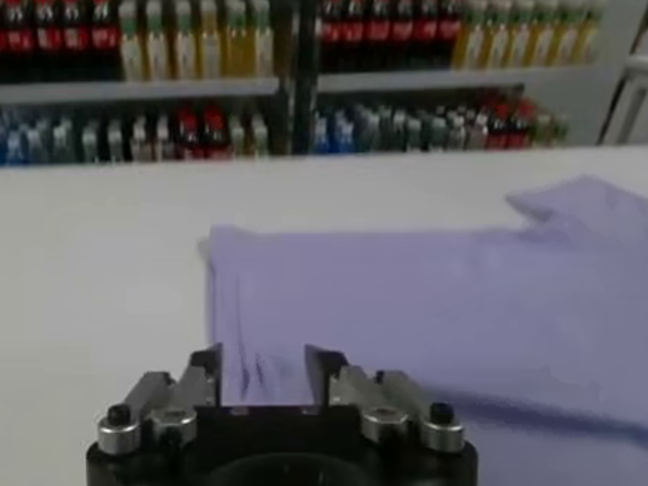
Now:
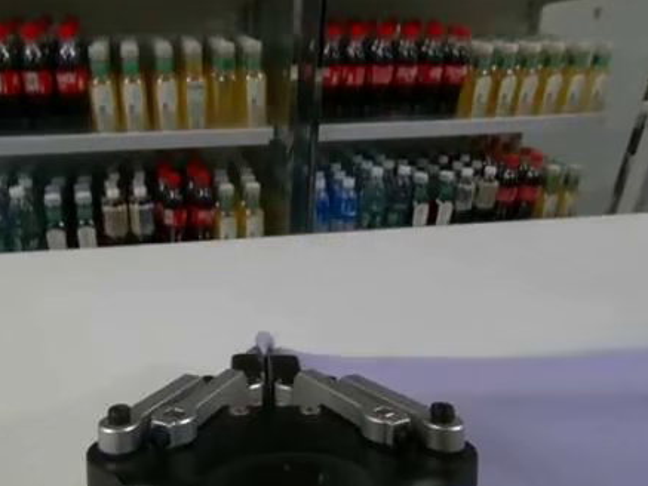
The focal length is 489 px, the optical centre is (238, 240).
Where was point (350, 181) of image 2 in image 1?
[349, 128]
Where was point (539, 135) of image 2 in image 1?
[538, 87]
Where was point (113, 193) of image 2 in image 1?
[140, 134]
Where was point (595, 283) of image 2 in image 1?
[460, 193]
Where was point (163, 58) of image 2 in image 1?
[183, 16]
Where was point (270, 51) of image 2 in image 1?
[277, 8]
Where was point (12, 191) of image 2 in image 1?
[56, 132]
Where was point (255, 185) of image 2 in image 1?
[263, 130]
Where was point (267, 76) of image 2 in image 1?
[274, 31]
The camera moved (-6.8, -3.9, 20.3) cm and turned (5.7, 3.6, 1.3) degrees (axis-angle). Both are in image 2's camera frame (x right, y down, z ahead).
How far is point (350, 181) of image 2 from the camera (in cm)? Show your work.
Match in image 1: (349, 128)
Lens distortion: small
With the camera's turn undone = (349, 128) rotated by (-5.7, -3.6, -1.3) degrees = (313, 177)
Parallax in x = 313 − 350 = -37 px
Pixels from centre = 313 − 238 = 75 px
Depth = (focal length × move right − pixels from centre × move ahead) / parallax = (489 × (-6.8) − 75 × 20.3) / (-37) = (-3325.2 − 1522.5) / (-37) = -4847.7 / (-37) = 131.0 cm
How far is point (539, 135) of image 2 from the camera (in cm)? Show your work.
Match in image 1: (538, 87)
Lens distortion: small
With the camera's turn undone = (538, 87) rotated by (-5.7, -3.6, -1.3) degrees = (488, 137)
Parallax in x = 488 − 539 = -51 px
Pixels from centre = 488 − 238 = 250 px
Depth = (focal length × move right − pixels from centre × move ahead) / parallax = (489 × (-6.8) − 250 × 20.3) / (-51) = (-3325.2 − 5075) / (-51) = -8400.2 / (-51) = 164.7 cm
